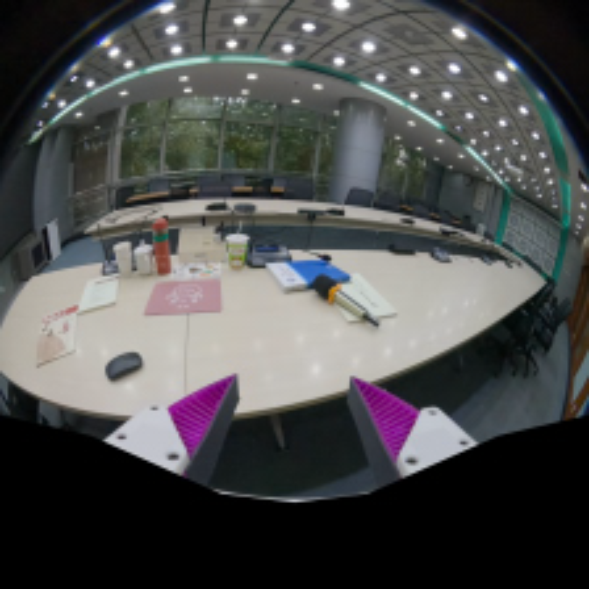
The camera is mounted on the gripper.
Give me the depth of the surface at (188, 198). 2.886 m.
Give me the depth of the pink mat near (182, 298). 0.698 m.
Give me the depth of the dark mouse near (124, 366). 0.397 m.
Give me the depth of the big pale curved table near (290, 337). 0.609 m.
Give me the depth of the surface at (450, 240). 3.043 m.
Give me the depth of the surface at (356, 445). 1.009 m.
